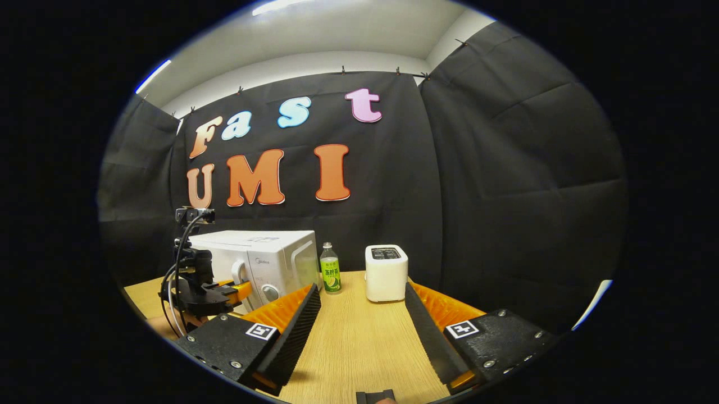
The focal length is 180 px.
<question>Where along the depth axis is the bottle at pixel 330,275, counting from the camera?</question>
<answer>54.3 centimeters</answer>
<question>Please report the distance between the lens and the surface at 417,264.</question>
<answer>80.0 centimeters</answer>
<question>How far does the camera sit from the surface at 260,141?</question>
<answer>77.5 centimeters</answer>
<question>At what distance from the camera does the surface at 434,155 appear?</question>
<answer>80.4 centimeters</answer>
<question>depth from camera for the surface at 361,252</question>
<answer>80.7 centimeters</answer>
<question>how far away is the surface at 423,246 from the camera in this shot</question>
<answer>80.1 centimeters</answer>
